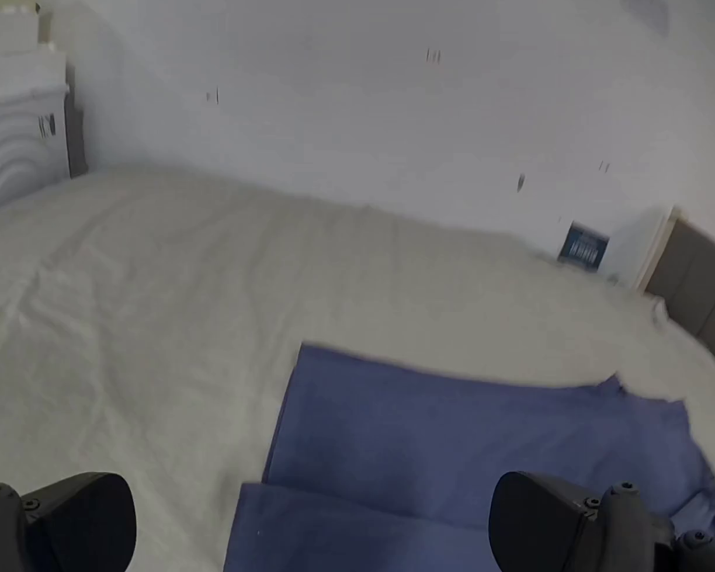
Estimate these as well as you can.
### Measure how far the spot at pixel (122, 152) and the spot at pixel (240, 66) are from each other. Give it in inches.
~22.6 in

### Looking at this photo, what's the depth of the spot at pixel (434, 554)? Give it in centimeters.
~20.0 cm

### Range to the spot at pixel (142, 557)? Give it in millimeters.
~141 mm

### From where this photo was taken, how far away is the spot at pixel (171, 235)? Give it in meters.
~0.536 m

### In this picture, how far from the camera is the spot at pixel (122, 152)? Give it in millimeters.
~981 mm

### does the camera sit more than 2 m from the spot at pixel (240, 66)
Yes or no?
No

